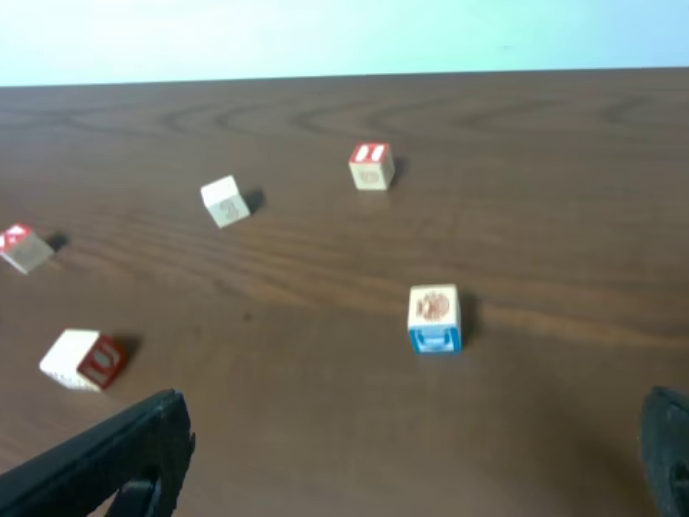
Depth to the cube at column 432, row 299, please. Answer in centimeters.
28.8 centimeters
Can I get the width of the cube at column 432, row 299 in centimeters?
3.1 centimeters
